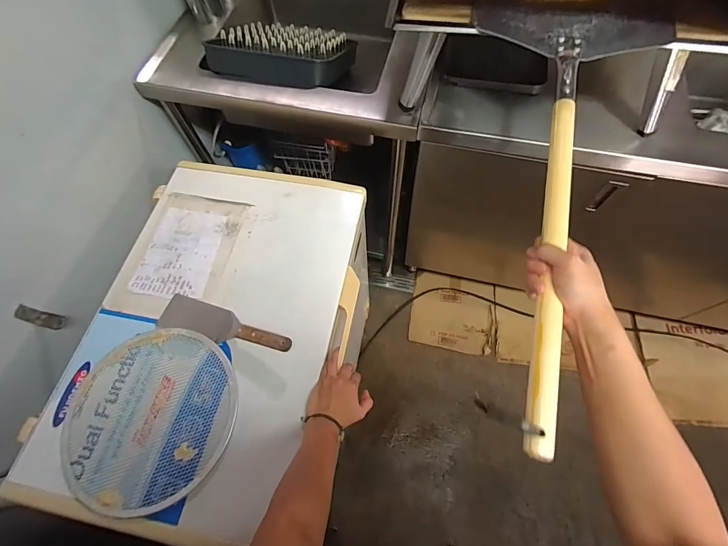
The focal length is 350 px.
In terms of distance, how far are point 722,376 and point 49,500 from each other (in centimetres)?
204.1

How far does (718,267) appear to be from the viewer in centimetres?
114.8

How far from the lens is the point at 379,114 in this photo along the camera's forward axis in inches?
31.61

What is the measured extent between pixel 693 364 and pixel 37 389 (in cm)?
212.8

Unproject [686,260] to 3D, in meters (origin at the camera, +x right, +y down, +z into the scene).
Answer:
(1.118, -0.042, 1.218)

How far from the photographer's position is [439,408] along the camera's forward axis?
1346 millimetres

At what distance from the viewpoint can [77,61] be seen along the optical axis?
0.707 meters

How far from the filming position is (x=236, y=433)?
23.62 inches

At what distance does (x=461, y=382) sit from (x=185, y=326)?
1.056m

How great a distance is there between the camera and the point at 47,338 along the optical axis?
0.795 meters

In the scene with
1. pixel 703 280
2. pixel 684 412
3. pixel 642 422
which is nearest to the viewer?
pixel 642 422

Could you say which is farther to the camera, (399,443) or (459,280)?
(459,280)

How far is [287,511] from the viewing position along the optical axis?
380 mm

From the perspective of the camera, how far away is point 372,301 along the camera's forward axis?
1.510 m

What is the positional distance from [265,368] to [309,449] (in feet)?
0.647

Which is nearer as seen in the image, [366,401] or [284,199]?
[366,401]

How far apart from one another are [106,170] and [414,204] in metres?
1.058

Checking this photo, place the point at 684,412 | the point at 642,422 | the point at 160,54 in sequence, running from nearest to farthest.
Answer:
1. the point at 642,422
2. the point at 160,54
3. the point at 684,412

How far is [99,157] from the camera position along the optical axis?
76.2 centimetres

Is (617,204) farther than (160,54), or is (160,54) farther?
(617,204)

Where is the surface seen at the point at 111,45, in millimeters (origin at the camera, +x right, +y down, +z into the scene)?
(-570, -515, 795)

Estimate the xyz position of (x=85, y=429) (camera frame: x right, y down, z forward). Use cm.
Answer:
(-49.2, 27.7, 62.0)

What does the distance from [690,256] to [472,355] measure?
0.811 metres
